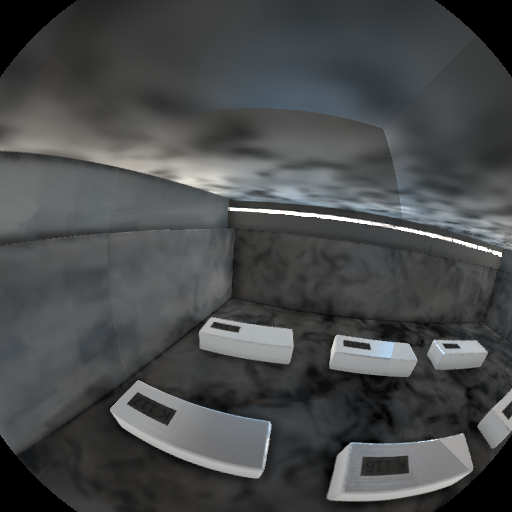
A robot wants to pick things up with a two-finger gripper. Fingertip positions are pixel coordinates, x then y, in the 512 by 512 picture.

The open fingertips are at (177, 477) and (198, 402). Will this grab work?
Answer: Yes

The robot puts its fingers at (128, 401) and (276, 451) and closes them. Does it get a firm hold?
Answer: No

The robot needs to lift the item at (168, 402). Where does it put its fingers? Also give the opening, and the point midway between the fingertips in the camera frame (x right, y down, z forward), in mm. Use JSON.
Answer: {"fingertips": [[169, 473], [206, 403]], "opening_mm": 53, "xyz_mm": [-35, 94, 62]}

